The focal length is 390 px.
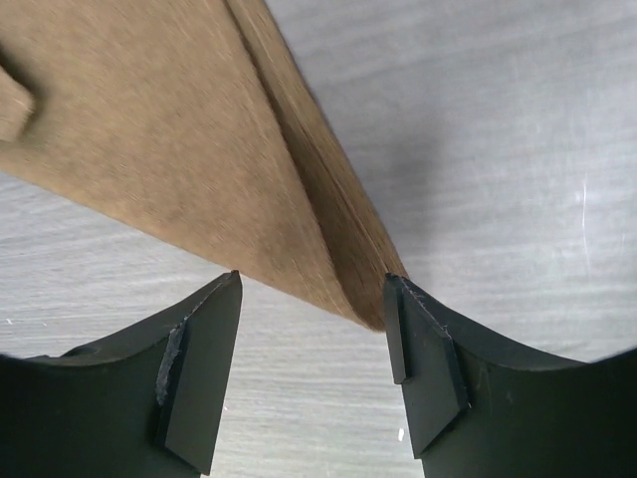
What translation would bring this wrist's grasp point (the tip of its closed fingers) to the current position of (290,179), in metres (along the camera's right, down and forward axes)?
(-0.011, -0.045, 0.029)

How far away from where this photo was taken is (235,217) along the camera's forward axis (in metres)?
0.195

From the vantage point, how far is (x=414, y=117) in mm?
161

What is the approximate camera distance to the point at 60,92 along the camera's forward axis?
20.4 centimetres

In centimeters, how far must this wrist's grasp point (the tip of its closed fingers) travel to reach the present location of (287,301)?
6.3

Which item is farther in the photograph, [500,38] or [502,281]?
[502,281]

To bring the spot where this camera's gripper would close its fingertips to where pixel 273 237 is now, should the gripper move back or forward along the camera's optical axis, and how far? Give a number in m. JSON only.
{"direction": "forward", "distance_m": 0.039}

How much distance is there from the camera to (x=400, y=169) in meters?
0.170

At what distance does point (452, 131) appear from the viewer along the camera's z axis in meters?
0.159

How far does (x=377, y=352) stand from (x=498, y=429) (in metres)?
0.145

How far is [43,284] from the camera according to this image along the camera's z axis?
260 mm

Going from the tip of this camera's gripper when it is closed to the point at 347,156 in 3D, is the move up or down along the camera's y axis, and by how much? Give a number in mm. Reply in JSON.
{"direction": "up", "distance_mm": 54}

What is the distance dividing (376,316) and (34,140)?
0.212 meters

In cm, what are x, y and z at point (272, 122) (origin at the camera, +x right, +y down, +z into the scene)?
(-2.1, -5.2, 17.5)

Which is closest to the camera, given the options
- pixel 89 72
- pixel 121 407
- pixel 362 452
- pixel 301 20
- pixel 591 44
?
pixel 121 407

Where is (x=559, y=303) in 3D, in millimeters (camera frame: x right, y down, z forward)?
(105, 28, 169)

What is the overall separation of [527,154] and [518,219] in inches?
1.06

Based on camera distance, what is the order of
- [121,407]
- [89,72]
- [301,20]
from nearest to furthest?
[121,407]
[301,20]
[89,72]

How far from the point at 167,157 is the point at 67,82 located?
0.067 metres

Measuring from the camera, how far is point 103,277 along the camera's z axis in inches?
9.51

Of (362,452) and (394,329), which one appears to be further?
(362,452)

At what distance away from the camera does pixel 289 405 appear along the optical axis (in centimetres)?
23.3

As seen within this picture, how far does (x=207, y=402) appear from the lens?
0.351 ft

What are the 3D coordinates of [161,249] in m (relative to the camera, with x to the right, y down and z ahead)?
(-0.090, 0.006, 0.222)

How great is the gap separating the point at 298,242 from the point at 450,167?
7.5 centimetres

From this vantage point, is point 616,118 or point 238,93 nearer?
point 616,118

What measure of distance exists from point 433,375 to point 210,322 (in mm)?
61
